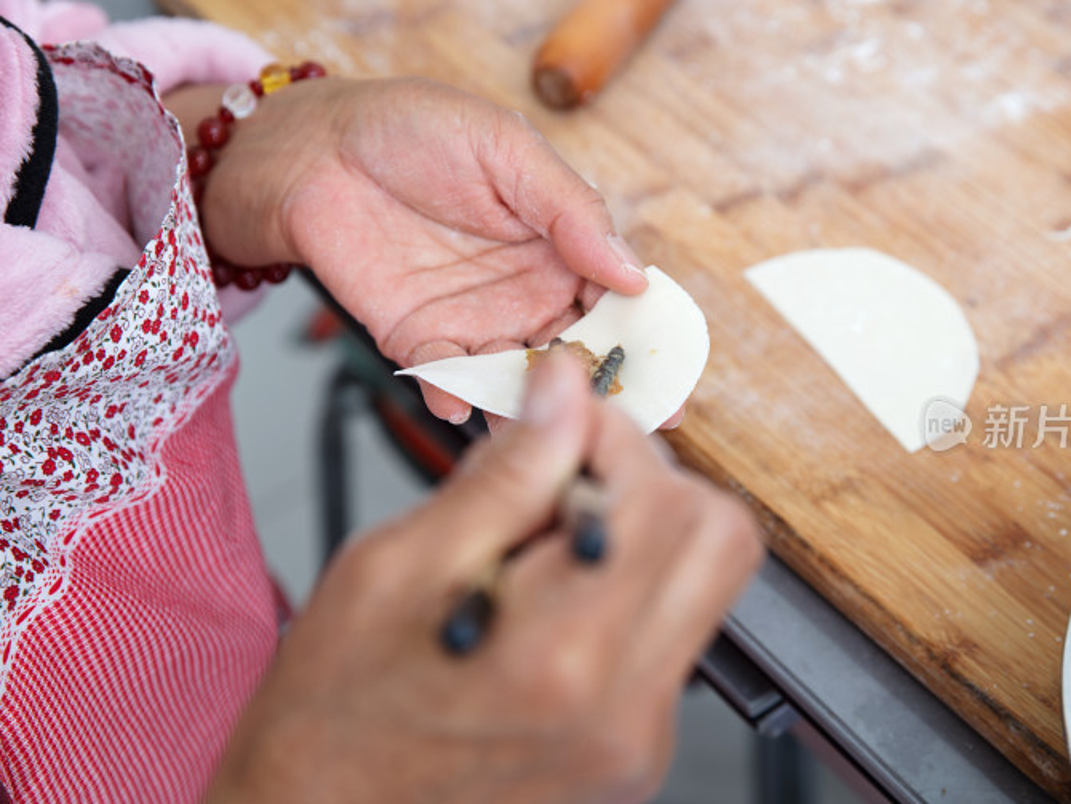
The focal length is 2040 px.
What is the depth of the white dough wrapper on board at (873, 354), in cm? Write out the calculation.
Opposite edges: (803, 250), (960, 420)
Real size ≈ 7.7 cm
Size in the image = √((960 - 803)² + (420 - 250)²) = 231 px
Depth = focal length · real size / size in the image = 2040 · 7.7 / 231 = 68.0 cm
